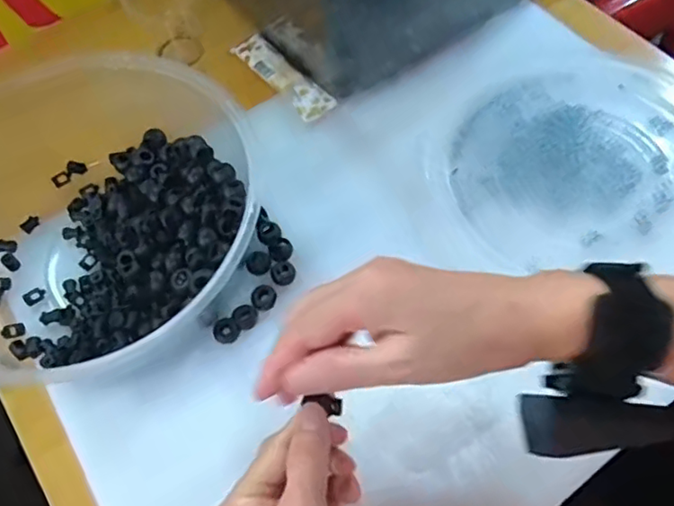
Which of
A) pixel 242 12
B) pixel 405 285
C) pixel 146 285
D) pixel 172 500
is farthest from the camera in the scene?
pixel 242 12

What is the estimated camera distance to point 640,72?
1.719 feet

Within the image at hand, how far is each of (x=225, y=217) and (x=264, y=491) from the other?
182mm

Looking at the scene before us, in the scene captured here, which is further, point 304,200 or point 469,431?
point 304,200

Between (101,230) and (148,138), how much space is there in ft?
0.28

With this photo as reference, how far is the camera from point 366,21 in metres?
0.53

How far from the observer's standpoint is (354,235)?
1.498ft

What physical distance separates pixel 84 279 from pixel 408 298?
0.913 feet

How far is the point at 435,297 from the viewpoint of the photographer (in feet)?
0.94

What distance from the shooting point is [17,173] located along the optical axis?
49.1cm

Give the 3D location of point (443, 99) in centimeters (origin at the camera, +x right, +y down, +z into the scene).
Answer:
(9.3, -13.4, 51.5)

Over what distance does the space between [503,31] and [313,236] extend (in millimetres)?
283

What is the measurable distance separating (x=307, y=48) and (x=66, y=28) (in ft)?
0.91

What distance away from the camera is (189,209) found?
435 millimetres

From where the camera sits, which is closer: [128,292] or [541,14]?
[128,292]

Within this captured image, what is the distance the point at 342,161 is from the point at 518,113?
157 millimetres

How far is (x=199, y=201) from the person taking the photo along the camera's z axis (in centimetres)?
43.4

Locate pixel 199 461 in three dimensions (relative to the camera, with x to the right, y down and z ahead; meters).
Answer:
(-0.092, 0.138, 0.394)

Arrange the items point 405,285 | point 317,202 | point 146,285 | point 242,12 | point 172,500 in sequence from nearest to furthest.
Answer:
point 405,285
point 172,500
point 146,285
point 317,202
point 242,12

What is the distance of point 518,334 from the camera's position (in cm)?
28.0

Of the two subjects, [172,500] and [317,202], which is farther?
[317,202]

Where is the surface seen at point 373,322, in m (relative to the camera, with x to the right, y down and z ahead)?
(0.018, 0.034, 0.293)

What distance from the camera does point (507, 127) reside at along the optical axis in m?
0.50
